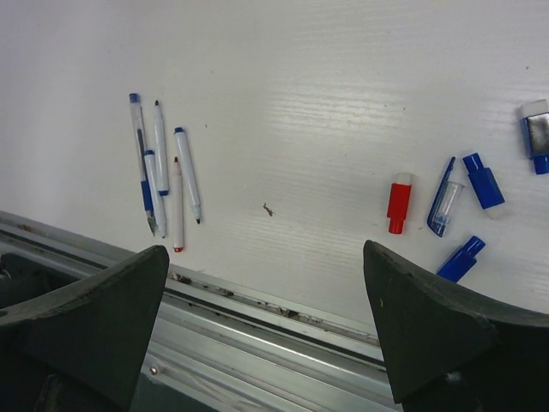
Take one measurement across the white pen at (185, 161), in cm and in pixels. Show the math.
True span ≈ 8.7 cm
Endpoints: (178, 127), (199, 223)
Span in the image = √((199 - 178)² + (223 - 127)²) = 98 px
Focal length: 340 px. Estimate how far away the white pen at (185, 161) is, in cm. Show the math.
Depth = focal length × true span / span in the image = 340 × 8.7 / 98 = 30.2 cm
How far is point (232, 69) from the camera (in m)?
0.27
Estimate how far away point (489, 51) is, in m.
0.20
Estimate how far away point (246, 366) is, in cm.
30.3
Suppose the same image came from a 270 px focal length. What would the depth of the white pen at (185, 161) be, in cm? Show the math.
Depth = focal length × true span / span in the image = 270 × 8.7 / 98 = 24.0 cm
